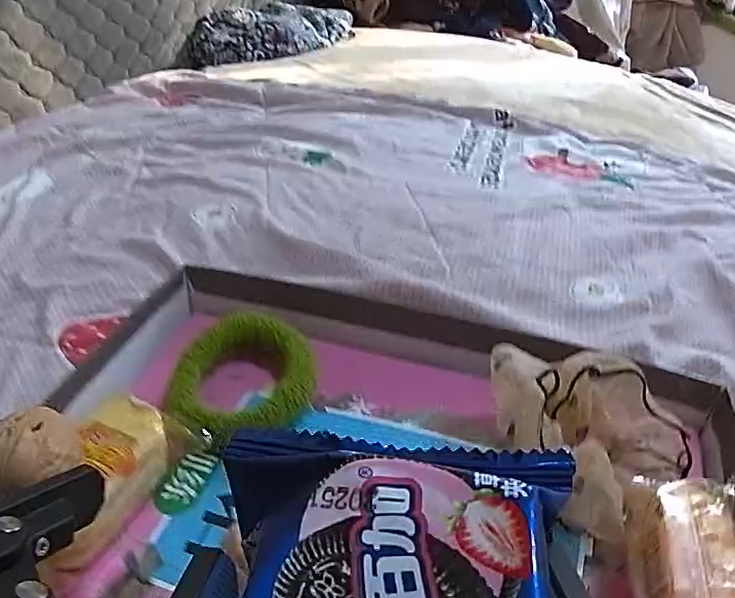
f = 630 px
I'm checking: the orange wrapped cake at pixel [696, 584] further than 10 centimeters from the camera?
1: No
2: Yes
2
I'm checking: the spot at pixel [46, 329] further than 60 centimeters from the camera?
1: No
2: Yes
1
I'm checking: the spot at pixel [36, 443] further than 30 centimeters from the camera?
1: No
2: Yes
1
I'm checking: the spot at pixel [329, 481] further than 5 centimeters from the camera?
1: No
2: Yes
2
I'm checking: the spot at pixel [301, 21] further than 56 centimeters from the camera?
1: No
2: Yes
2
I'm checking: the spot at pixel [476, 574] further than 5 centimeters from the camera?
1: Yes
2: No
1
